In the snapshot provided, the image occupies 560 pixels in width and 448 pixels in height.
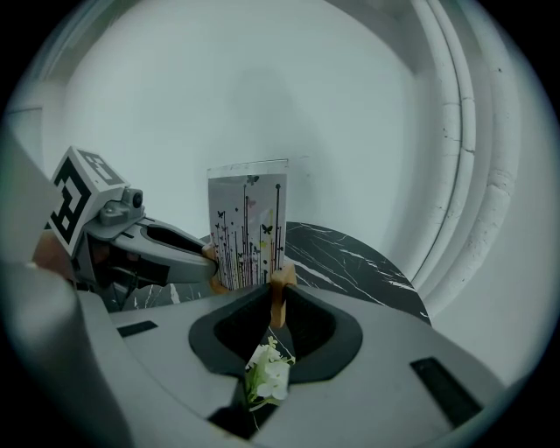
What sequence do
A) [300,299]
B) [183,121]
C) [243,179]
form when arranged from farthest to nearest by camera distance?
[183,121]
[243,179]
[300,299]

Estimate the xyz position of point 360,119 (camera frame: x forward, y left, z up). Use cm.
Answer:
(41.1, -33.0, 42.3)

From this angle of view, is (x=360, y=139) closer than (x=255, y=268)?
No

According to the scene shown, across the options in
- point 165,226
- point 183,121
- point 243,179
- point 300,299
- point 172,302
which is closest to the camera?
point 300,299

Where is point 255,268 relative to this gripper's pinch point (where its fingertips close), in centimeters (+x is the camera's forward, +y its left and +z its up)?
(1.7, 1.8, 0.8)

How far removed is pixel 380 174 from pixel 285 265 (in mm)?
654

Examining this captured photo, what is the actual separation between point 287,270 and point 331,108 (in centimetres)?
60.0

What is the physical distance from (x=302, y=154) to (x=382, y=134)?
38.3 cm

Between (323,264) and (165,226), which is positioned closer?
(165,226)

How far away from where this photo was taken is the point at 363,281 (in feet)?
0.945

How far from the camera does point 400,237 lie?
65.2 cm

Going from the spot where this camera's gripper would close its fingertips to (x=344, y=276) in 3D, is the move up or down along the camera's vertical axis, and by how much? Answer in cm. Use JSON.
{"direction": "down", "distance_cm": 8.9}

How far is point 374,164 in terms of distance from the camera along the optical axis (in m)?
0.488

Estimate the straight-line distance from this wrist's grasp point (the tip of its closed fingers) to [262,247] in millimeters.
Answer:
34

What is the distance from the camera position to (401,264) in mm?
754

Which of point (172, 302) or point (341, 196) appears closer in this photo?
point (172, 302)

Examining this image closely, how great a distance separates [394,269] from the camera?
302mm

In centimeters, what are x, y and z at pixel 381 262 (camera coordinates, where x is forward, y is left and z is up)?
(33.6, -30.5, -12.1)

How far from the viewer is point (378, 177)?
51.3 centimetres

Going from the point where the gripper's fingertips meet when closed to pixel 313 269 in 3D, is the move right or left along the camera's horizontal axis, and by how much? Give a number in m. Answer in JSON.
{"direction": "right", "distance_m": 0.098}

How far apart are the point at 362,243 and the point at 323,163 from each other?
348 millimetres

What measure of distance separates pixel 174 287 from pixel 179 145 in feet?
1.857

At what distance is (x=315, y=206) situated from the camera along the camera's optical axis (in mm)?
584

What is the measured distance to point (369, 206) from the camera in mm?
574

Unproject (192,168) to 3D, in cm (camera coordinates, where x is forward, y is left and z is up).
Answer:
(50.1, 39.3, 24.0)

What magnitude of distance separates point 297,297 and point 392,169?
28.51 inches

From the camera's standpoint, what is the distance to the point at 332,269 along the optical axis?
1.112ft
